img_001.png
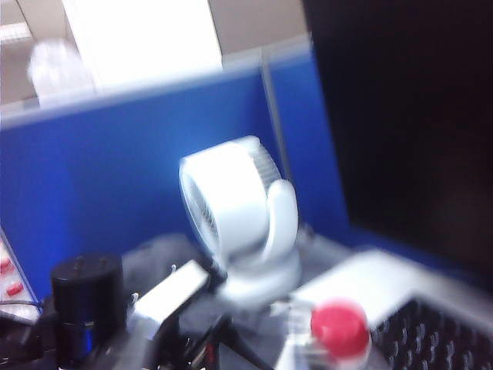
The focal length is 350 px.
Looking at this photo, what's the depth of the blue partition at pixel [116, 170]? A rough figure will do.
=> 27 in, roughly.
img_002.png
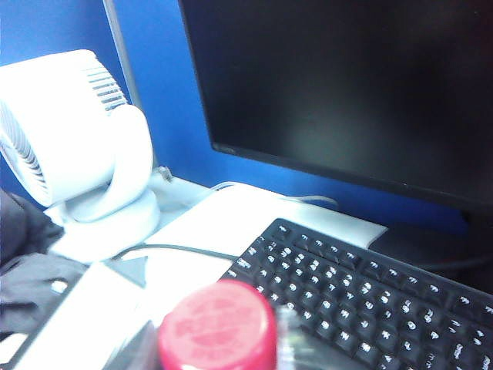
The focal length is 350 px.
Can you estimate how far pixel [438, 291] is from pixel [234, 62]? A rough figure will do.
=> Estimated: 11 in.
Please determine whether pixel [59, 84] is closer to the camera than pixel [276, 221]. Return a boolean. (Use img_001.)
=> False
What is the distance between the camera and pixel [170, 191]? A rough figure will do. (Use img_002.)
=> It's 28 in away.
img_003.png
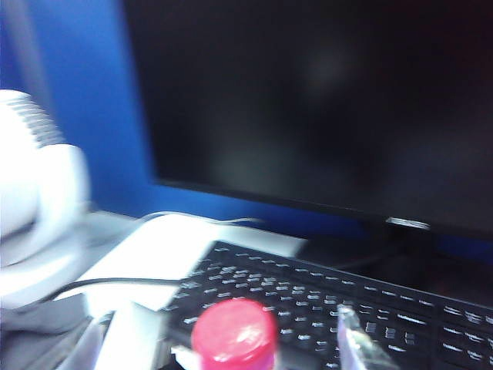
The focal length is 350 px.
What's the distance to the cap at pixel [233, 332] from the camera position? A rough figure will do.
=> It's roughly 6 in from the lens.
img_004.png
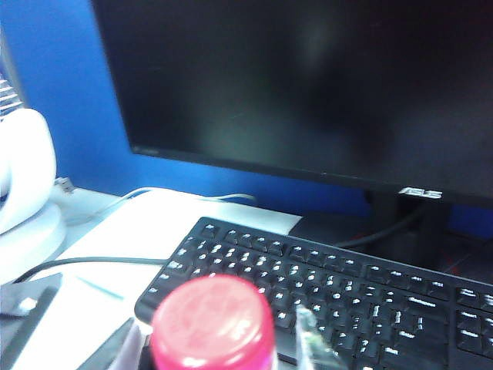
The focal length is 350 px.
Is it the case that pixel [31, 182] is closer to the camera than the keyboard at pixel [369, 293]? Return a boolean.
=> False
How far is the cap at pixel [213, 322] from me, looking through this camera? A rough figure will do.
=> The camera is 4 in from the cap at pixel [213, 322].
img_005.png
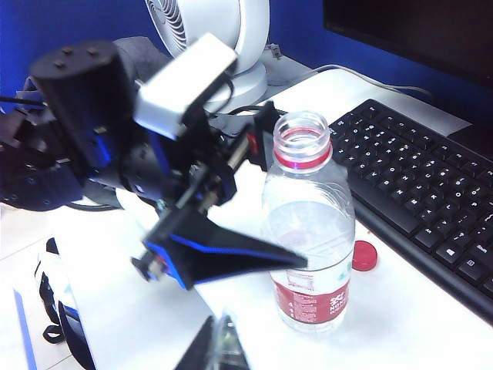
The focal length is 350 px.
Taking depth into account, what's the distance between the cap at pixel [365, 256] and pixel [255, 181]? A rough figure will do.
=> About 7 in.
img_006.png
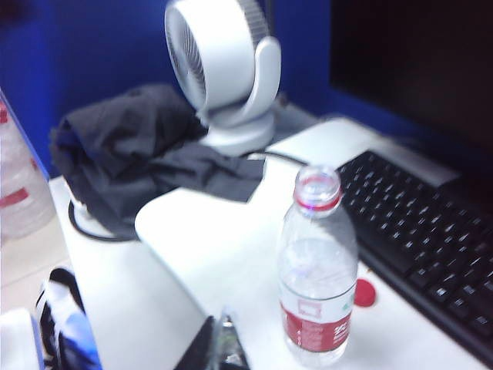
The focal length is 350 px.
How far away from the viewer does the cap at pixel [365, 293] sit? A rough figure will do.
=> I'd say 16 in.
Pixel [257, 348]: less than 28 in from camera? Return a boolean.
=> True
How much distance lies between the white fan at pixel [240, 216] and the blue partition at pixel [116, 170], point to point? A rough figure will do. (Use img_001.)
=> 11 in or so.
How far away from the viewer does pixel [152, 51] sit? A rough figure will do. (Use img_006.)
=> Around 29 in.
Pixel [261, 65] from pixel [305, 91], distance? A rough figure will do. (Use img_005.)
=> Approximately 5 in.
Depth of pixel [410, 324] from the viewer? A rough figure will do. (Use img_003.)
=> 14 in, roughly.
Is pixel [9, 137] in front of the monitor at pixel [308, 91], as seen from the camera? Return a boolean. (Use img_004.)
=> False
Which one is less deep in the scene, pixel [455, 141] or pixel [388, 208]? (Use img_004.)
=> The closer one is pixel [455, 141].
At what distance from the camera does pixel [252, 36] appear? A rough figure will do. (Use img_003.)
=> Roughly 12 in from the viewpoint.
